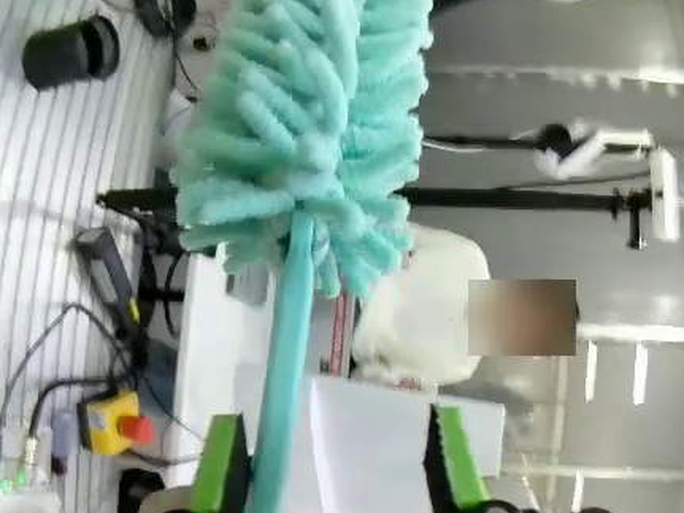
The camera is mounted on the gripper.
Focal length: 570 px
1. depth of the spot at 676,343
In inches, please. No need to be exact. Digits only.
83
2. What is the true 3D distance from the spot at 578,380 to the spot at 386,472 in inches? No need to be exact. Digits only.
70
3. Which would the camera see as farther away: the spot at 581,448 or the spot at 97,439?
spot at 581,448
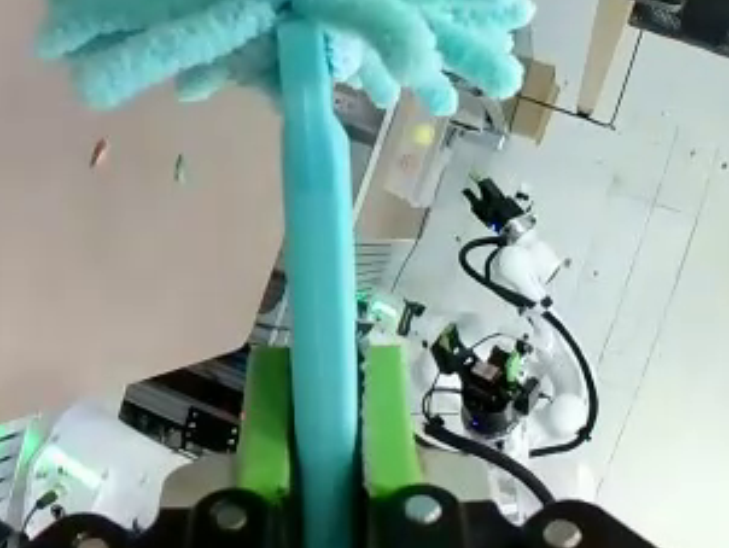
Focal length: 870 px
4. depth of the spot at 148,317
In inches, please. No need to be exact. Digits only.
33
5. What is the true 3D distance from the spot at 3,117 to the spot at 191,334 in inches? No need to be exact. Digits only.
19
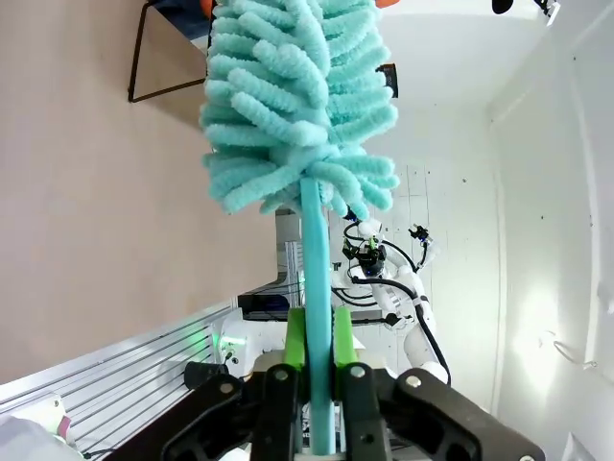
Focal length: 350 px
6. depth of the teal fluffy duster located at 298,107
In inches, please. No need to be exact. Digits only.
5
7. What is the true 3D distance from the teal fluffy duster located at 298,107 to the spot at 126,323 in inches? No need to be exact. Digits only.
19
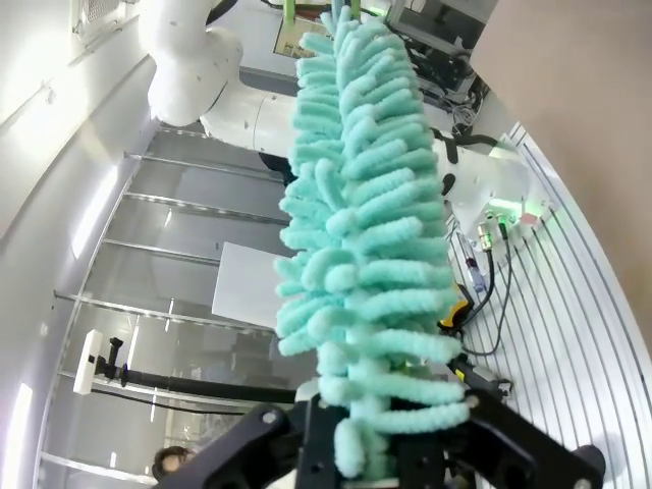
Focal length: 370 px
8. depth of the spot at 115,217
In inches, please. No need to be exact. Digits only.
107
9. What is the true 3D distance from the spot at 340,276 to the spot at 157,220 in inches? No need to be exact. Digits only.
120
